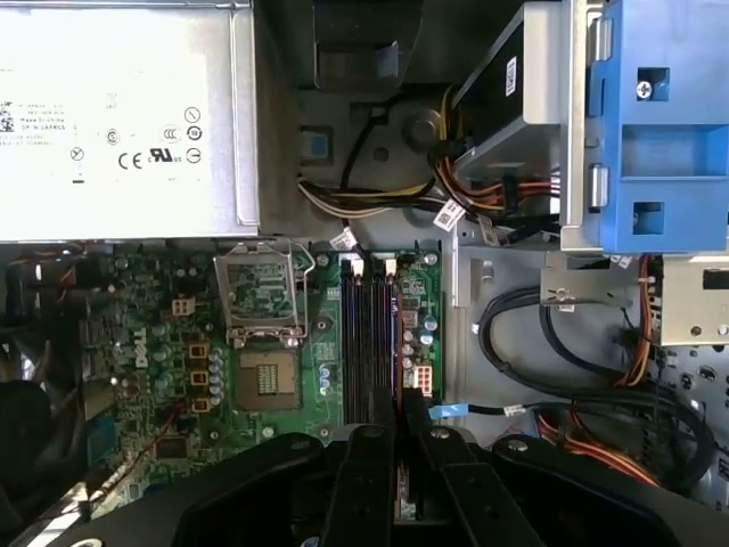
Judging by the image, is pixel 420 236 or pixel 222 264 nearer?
pixel 222 264

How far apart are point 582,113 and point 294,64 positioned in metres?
0.159

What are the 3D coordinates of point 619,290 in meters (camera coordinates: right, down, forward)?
(0.150, 0.007, 0.264)

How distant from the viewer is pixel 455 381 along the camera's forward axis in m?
0.321

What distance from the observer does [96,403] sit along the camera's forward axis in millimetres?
296

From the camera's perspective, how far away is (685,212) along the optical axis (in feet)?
0.490

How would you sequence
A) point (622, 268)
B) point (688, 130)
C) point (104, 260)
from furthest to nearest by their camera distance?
point (104, 260) > point (622, 268) > point (688, 130)

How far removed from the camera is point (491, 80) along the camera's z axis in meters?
0.188

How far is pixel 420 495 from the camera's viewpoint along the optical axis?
113 millimetres

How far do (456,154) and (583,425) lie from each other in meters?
0.214

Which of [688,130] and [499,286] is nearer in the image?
[688,130]

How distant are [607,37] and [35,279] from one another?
29.5 centimetres

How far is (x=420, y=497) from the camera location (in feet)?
0.370

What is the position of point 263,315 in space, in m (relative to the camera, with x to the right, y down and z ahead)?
(-0.068, 0.024, 0.299)

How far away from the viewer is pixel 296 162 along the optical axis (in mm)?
276

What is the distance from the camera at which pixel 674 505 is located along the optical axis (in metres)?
0.082

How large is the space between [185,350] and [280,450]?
22.0cm

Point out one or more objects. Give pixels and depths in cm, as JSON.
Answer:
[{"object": "CPU socket", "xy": [268, 377], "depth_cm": 30.4}, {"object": "power supply", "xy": [114, 114], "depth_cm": 15.0}]
